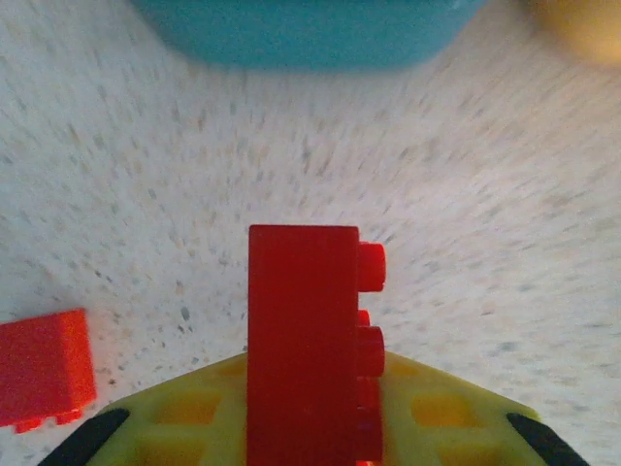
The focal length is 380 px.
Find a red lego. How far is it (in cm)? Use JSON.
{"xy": [46, 376], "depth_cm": 14.1}
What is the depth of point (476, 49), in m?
0.170
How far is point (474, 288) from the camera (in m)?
0.160
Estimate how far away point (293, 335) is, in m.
0.065
